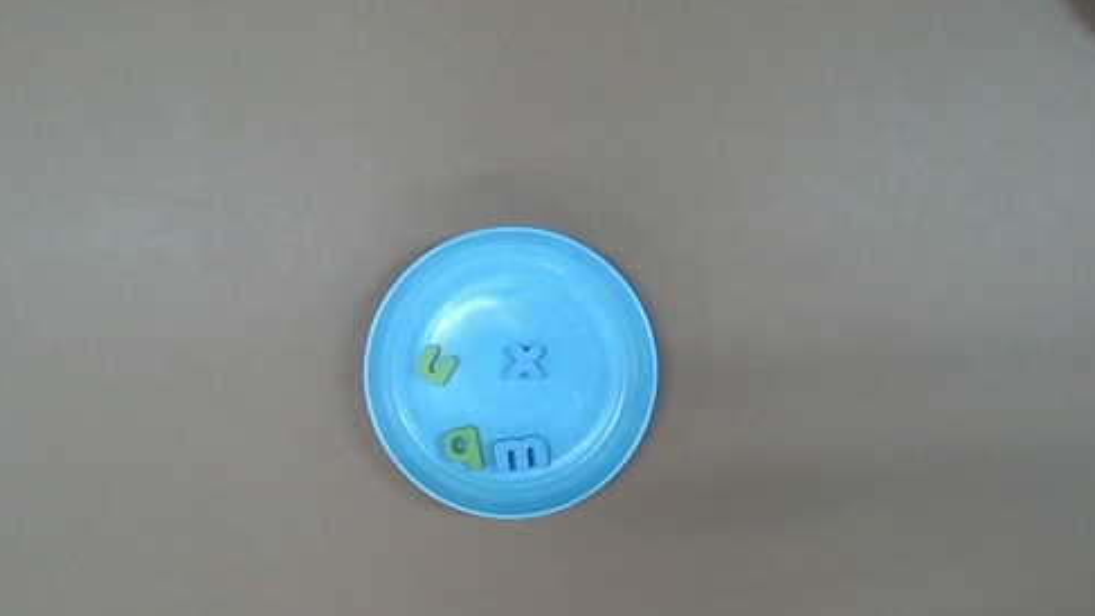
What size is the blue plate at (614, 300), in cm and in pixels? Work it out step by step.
Actual span ≈ 20.1 cm
Edge pixels: (363, 373), (657, 373)
Span in the image = 657 - 363 = 294 px
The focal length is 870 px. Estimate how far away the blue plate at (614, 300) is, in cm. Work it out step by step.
Depth = focal length × actual span / span in the image = 870 × 20.1 / 294 = 59.5 cm
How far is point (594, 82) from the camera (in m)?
0.593
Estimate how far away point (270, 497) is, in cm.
62.8
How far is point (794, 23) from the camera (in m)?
0.592
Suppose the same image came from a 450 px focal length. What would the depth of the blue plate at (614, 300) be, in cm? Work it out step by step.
Depth = focal length × actual span / span in the image = 450 × 20.1 / 294 = 30.8 cm
